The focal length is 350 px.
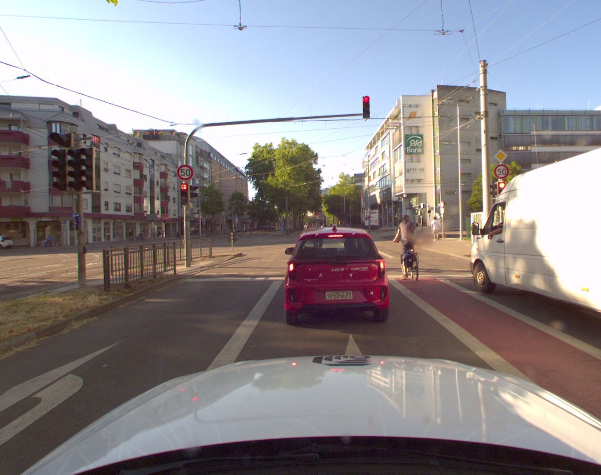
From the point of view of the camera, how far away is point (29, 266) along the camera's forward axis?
18.3 m

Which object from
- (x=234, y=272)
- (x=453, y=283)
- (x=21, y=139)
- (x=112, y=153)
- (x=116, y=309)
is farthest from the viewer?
(x=112, y=153)

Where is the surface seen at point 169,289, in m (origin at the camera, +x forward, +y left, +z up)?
(9.11, 3.13, -1.22)

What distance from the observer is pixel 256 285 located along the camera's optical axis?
9248 millimetres

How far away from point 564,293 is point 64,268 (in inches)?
724

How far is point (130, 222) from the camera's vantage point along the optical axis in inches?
2379

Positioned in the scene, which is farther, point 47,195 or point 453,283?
point 47,195

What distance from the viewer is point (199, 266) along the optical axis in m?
14.1

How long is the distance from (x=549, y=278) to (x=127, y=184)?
6317cm

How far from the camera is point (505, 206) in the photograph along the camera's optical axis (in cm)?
647

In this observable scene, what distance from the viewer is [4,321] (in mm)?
5729

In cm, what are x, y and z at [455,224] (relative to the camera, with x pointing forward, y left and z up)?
(5934, -2735, 219)

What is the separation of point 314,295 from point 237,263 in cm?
992

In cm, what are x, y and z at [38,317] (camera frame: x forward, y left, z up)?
(595, 397, -119)

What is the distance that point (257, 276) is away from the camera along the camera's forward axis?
10917 mm

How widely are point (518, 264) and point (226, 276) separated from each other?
785 centimetres

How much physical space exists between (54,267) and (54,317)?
13149 mm

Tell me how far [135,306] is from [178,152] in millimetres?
80755

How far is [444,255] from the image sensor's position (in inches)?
635

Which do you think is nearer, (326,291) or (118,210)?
(326,291)

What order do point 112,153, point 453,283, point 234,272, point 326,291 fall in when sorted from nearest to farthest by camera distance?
point 326,291, point 453,283, point 234,272, point 112,153

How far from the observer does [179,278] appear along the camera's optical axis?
10524 mm

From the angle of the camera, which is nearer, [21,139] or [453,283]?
[453,283]
